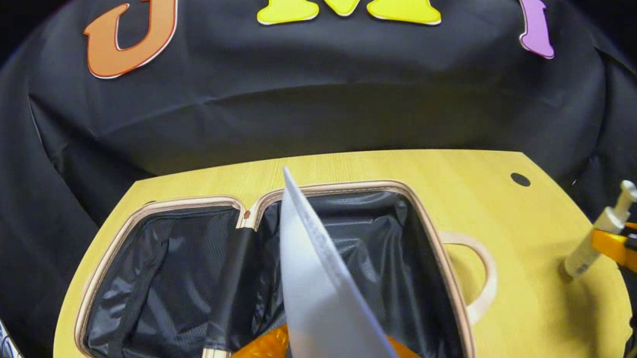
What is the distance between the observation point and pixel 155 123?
478mm

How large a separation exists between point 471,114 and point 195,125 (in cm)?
61.4

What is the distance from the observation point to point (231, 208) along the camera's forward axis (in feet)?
1.120

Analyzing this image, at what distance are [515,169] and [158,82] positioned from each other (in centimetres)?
85.5

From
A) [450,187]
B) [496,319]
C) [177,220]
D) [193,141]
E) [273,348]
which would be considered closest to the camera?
[273,348]

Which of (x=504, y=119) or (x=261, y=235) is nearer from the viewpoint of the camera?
(x=261, y=235)

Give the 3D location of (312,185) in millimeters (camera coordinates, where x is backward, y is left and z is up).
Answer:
(-338, 8, -11)

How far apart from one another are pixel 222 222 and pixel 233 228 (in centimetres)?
2.5

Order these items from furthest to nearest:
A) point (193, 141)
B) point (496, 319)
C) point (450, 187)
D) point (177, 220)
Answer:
point (193, 141) → point (450, 187) → point (177, 220) → point (496, 319)

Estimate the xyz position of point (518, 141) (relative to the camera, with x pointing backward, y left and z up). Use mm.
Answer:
(-505, -537, 150)

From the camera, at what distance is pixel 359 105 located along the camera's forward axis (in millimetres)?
475

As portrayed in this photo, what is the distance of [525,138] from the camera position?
49.5cm

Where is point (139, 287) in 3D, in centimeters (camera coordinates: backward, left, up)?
(-23.1, 24.1, -14.6)

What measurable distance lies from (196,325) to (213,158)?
0.435m

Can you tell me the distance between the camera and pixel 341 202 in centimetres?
33.7

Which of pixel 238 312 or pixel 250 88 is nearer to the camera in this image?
pixel 238 312

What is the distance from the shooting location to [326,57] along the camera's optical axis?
0.415 metres

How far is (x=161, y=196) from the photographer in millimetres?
481

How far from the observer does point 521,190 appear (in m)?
0.399

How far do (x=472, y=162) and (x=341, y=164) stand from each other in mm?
308

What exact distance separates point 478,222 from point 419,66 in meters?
0.346

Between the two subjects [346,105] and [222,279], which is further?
[346,105]

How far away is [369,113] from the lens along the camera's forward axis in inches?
19.17
